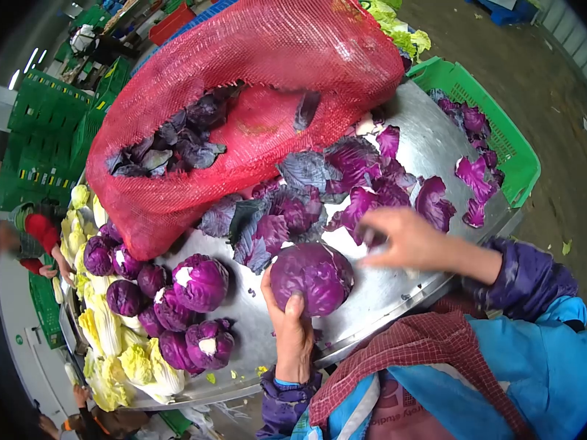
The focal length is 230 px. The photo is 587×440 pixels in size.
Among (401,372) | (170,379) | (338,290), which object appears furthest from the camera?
(170,379)

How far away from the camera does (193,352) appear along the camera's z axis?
382mm

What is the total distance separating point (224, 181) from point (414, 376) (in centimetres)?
42.2

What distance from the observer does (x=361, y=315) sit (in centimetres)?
39.4

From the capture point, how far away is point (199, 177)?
405 mm

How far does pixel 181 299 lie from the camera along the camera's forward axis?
1.275 ft

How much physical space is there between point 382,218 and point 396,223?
20 millimetres

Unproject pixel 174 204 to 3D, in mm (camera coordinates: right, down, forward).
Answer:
(-233, -31, 401)

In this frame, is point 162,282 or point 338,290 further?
point 162,282

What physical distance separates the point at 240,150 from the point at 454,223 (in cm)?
48.0

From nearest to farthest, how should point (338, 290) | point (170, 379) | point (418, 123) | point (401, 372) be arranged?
1. point (401, 372)
2. point (338, 290)
3. point (418, 123)
4. point (170, 379)

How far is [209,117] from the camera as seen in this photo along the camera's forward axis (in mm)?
469

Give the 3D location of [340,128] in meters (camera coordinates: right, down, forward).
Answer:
(0.084, -0.169, 0.387)

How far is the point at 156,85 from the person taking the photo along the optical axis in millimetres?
334

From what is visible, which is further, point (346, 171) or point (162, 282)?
point (162, 282)

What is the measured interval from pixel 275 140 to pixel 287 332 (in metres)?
0.384

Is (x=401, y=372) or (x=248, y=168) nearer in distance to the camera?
(x=401, y=372)

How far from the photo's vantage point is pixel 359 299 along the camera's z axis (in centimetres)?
39.9

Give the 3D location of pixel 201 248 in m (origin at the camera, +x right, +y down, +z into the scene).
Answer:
(-0.220, 0.066, 0.506)

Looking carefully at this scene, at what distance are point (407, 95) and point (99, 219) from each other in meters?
0.974

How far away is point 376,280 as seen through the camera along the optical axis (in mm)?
392

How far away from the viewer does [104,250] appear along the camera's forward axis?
1.499 ft

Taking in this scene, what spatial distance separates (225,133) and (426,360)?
58.1 cm
